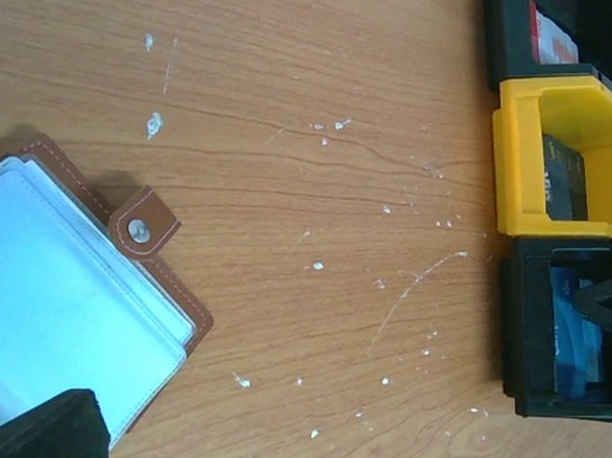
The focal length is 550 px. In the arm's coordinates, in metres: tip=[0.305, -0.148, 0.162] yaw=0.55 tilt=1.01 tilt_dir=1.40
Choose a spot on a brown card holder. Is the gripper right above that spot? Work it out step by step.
Brown card holder: at (147, 206)
Spot straight below the gripper: (61, 394)
Error right in the image: about 0.016 m
Error up in the image: about 0.071 m
Image right, in the arm's axes = (cos(yaw), sin(yaw)) = (cos(0.55), sin(0.55)) = (0.853, 0.523)
Image up, in the arm's axes = (-sin(yaw), cos(yaw)) = (-0.523, 0.853)
Move = error right * image right + error up * image up = 0.016 * (0.853, 0.523) + 0.071 * (-0.523, 0.853) = (-0.023, 0.069) m
New position = tip + move = (0.305, -0.148) + (-0.023, 0.069) = (0.282, -0.079) m
Distance to move = sqrt((-0.023)^2 + 0.069^2) = 0.073 m
Lined up (within 0.02 m)? 0.073 >= 0.02, so no
